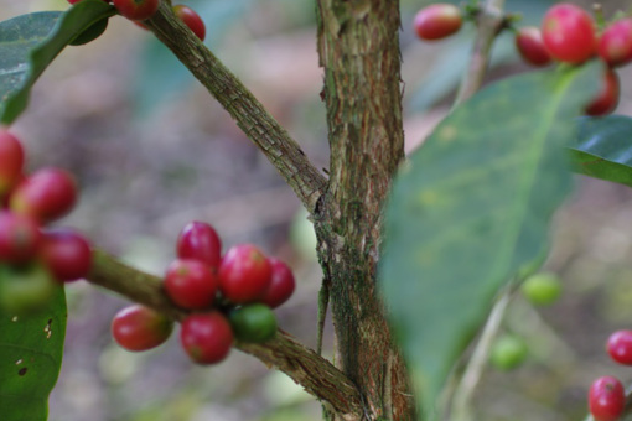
**Question:** Can you tell how far the cluster of red berries at x=553, y=43 is from the camera?
**Answer:** about 27.3 cm

